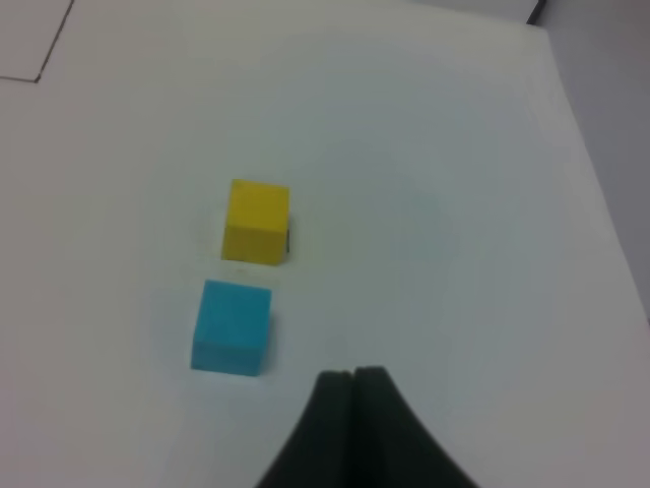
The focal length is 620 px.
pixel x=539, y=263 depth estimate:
488 mm
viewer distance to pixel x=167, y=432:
343 mm
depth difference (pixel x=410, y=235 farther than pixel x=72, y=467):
154 mm
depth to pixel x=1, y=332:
355 mm
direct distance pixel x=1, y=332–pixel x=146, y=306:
80 mm
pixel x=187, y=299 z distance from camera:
396 mm
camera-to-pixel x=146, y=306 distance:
386 mm
